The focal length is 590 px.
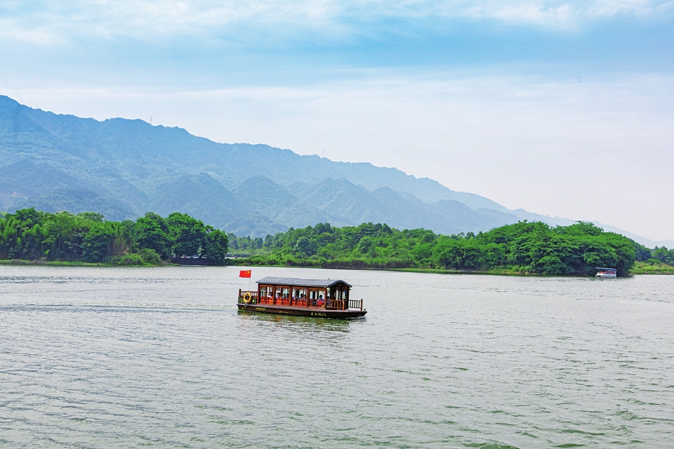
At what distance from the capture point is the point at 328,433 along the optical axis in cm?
2169

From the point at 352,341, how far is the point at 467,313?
25053mm

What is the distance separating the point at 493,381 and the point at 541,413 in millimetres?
5531

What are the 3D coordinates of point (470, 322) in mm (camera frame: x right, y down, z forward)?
(12213, 9023, 54531)

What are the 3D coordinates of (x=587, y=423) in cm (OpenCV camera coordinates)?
(998, 792, 2369)

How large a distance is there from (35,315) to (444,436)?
4011 cm

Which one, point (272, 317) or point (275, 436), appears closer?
point (275, 436)

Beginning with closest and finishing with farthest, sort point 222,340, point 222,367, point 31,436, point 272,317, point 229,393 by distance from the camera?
point 31,436 < point 229,393 < point 222,367 < point 222,340 < point 272,317

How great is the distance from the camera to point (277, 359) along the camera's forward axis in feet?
112

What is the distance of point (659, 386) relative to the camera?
3042 cm

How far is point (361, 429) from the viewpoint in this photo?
22.1m

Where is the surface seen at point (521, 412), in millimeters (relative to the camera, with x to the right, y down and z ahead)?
(7713, 7844, 24766)

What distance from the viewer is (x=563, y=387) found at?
96.2 ft

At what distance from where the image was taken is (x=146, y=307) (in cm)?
5872

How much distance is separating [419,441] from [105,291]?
6264 centimetres

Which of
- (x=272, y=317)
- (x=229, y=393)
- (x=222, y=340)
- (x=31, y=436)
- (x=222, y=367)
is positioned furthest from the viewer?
(x=272, y=317)

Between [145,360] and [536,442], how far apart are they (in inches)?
826

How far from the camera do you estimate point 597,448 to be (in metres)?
20.9

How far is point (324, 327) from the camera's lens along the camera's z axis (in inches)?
1940

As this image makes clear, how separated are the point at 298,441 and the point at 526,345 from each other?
26.2 m

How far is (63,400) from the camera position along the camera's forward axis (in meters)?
24.2

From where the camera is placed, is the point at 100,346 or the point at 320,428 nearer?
the point at 320,428

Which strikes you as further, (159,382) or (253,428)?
(159,382)
